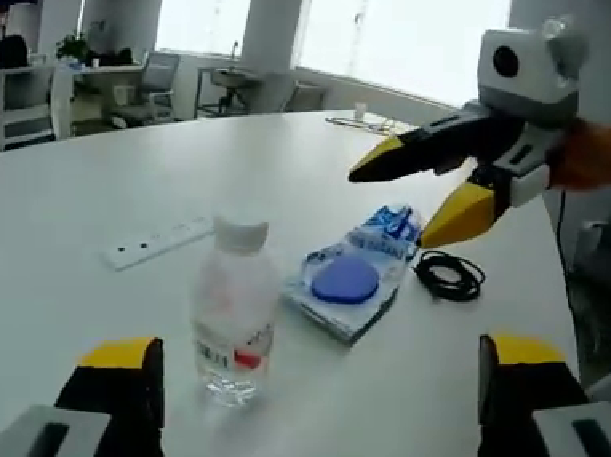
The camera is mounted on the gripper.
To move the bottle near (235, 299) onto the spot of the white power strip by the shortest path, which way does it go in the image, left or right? Left.
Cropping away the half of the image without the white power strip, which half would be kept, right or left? Left.
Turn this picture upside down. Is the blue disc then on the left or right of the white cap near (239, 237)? Left.
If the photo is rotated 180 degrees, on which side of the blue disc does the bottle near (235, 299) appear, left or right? Right.
